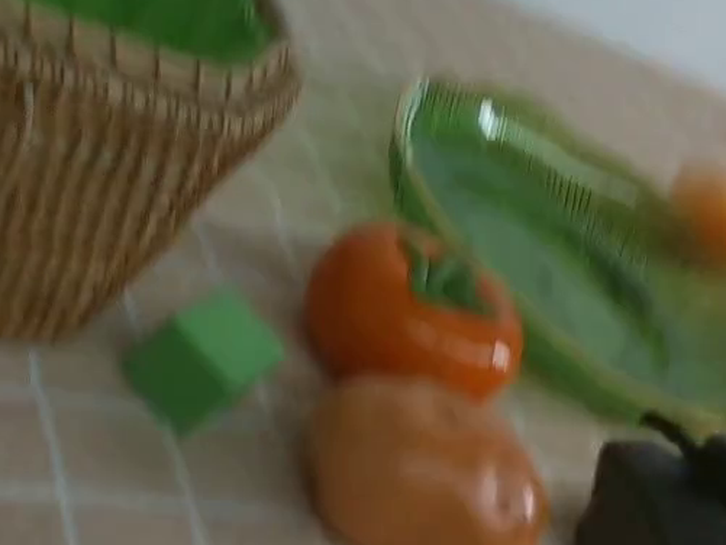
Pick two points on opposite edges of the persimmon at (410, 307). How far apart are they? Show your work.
Actual size ≈ 8.7 cm
Opposite edges: (306, 291), (521, 325)
Size in pixels = √((521 - 306)² + (325 - 291)²) = 218 px
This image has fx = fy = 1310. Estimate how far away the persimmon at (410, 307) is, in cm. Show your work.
Distance = focal length · actual size / size in pixels = 1310 · 8.7 / 218 = 52.3 cm
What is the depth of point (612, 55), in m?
1.050
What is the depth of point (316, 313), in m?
0.528
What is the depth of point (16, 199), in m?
0.363
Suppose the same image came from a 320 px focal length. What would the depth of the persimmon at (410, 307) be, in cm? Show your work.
Distance = focal length · actual size / size in pixels = 320 · 8.7 / 218 = 12.8 cm
